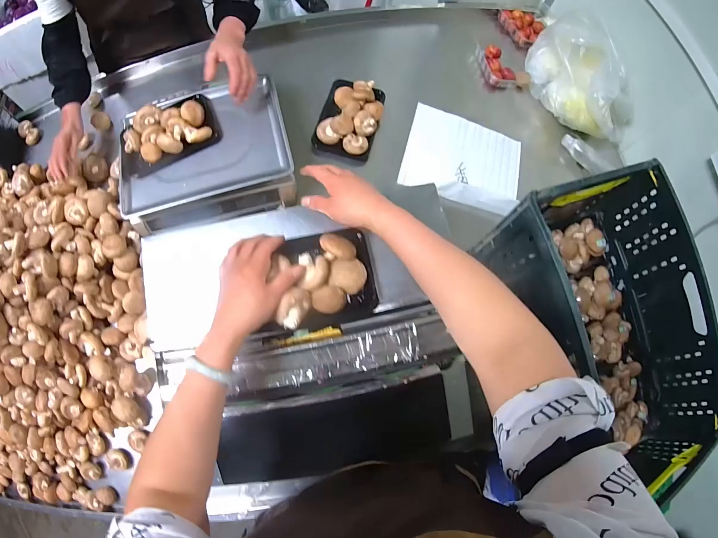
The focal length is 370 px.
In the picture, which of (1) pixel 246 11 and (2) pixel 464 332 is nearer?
(2) pixel 464 332

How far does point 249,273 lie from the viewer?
416 millimetres

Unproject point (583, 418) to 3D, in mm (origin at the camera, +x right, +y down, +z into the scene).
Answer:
(188, 125, 243)

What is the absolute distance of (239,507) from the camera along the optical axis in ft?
1.738

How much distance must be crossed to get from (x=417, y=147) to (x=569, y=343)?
48.4 centimetres

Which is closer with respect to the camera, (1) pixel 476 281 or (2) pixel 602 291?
(1) pixel 476 281

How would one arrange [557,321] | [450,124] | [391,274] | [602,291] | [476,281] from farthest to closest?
[450,124] → [602,291] → [391,274] → [557,321] → [476,281]

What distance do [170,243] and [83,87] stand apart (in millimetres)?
460

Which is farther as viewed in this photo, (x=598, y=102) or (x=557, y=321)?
(x=598, y=102)

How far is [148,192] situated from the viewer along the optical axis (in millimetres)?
536

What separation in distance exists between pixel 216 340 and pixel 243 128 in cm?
38.9

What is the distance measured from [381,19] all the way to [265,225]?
0.648 m

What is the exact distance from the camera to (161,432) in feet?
1.012

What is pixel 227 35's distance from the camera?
499mm

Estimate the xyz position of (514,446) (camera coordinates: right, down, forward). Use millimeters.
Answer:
(137, 152, 267)

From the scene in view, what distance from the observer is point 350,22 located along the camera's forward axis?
76.1 cm

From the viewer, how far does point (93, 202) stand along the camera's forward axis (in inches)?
21.14

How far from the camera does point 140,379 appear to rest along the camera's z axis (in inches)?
21.87

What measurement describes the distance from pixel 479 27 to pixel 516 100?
9.25 inches

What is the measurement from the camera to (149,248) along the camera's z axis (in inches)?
18.55

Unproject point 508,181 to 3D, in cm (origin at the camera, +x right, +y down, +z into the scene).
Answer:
(31.9, -17.8, 71.0)

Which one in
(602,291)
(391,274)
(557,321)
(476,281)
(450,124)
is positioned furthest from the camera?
(450,124)

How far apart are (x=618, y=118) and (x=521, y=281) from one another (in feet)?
1.576
